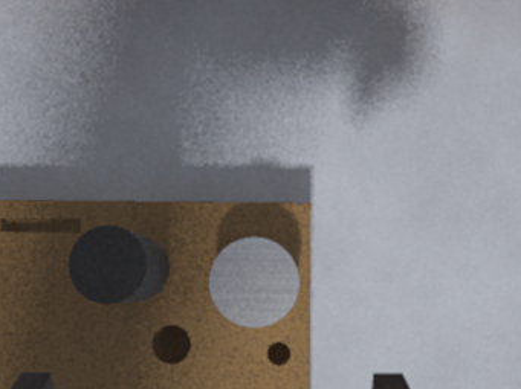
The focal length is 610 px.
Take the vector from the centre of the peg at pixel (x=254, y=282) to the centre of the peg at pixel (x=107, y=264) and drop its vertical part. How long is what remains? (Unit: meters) 0.048 meters.
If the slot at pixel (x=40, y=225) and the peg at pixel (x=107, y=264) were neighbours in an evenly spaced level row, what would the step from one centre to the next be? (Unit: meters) 0.043 meters.
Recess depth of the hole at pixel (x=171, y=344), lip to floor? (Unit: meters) 0.017 meters.
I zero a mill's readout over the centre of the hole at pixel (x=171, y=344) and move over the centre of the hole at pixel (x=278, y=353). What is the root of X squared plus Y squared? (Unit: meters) 0.042 meters.
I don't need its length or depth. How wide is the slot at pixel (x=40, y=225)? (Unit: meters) 0.006 meters.
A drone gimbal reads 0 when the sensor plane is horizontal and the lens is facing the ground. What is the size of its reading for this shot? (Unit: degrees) 9°.
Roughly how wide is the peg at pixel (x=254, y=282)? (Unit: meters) 0.033 meters.
